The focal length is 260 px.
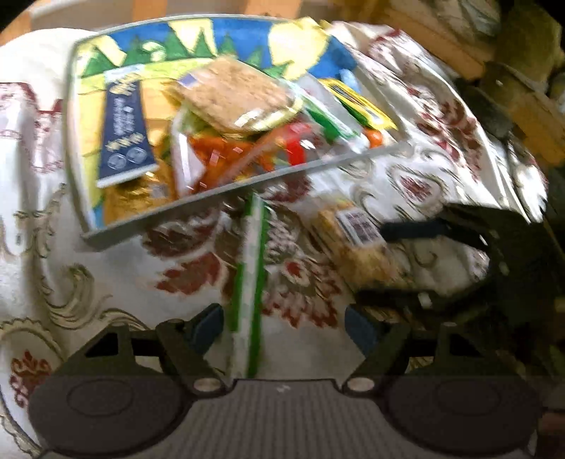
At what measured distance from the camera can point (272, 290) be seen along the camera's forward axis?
0.557 feet

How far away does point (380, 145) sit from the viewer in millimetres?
260

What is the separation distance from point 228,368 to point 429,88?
48.4 centimetres

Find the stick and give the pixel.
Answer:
(249, 282)

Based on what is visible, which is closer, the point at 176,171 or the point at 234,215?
the point at 176,171

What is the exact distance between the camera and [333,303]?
0.18m

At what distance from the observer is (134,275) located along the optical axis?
0.15 metres

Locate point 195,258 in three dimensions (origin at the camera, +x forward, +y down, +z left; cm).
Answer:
(16.8, 0.9, 6.0)

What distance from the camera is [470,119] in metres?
0.31

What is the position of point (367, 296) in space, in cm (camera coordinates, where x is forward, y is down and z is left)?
(16.5, 3.4, -5.5)

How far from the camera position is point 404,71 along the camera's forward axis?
1.129ft

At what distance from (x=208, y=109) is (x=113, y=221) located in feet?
0.39

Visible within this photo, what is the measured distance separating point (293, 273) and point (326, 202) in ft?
0.21

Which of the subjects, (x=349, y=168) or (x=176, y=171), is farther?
(x=349, y=168)

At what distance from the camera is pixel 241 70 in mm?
211

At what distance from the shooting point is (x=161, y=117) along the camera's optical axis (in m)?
0.20

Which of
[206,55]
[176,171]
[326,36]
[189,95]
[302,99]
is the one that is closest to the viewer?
[176,171]

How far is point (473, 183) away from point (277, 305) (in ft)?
1.22
